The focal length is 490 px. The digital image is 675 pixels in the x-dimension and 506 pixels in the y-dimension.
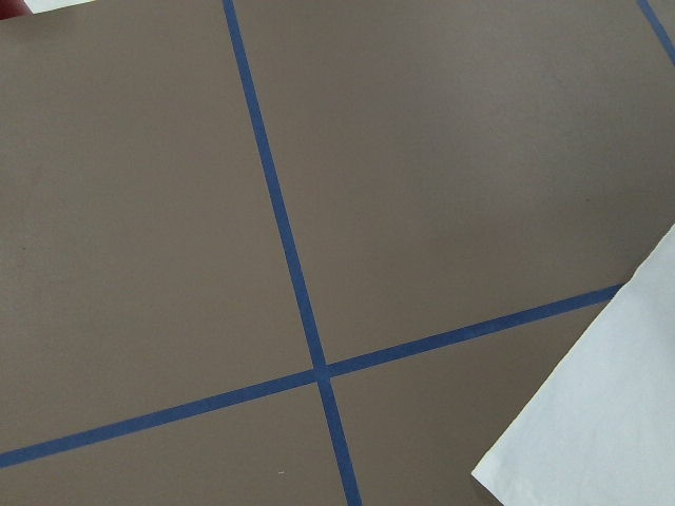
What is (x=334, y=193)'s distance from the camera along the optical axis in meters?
0.42

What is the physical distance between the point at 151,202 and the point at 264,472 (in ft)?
0.76

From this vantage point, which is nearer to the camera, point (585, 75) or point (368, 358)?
point (368, 358)

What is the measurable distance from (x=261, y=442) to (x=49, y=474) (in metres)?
0.15

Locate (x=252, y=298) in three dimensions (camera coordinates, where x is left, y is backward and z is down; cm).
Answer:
(6.7, -38.7, 3.4)

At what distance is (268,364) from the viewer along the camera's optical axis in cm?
37.3

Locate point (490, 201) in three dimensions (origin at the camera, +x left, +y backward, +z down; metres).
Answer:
(-0.130, -0.416, -0.046)

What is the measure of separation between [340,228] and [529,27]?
276mm

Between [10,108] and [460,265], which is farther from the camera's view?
[10,108]

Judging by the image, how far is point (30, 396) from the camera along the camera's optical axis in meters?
0.36

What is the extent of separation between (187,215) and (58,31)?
231mm

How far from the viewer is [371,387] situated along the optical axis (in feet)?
1.21

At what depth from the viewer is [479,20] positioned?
1.550 feet

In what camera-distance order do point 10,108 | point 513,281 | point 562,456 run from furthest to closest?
point 10,108 > point 513,281 > point 562,456

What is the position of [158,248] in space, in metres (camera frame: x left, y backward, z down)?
(0.145, -0.398, -0.006)

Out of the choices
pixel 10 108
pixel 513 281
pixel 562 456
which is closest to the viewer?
pixel 562 456

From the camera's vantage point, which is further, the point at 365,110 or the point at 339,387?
the point at 365,110

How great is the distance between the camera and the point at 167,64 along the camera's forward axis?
1.478 feet

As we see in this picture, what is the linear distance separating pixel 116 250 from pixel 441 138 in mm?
290

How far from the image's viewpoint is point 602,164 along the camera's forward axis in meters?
0.43

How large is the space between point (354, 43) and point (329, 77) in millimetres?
45

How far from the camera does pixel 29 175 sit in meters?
0.41

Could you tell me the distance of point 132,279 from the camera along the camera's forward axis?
1.280ft
